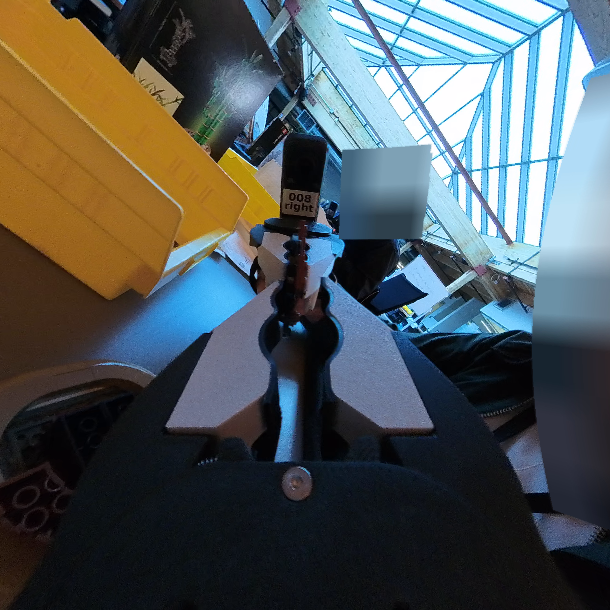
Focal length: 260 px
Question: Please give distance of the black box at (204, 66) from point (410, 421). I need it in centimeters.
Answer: Straight line: 51 cm.

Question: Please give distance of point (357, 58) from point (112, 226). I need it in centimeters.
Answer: Straight line: 657 cm.

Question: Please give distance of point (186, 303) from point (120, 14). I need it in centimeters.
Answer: Straight line: 38 cm.

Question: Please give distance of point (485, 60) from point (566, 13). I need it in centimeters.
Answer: Straight line: 163 cm.

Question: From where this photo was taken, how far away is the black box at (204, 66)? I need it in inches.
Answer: Its depth is about 14 in.

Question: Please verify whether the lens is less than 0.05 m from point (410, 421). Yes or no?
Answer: no

